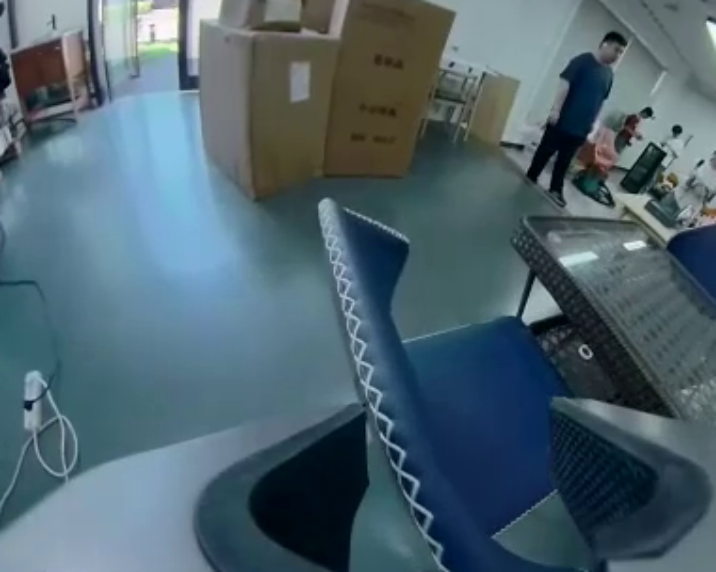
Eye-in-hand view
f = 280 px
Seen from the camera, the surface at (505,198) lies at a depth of 2.08 m.
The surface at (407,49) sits 1.24 m from the camera.
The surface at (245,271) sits 1.24 m from the camera.
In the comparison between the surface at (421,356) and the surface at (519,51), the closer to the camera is the surface at (421,356).
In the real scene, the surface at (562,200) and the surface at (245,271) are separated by 2.95 m, point to point.
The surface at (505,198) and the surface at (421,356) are 2.06 m apart.
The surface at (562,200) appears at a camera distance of 2.39 m.
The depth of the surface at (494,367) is 0.56 m.
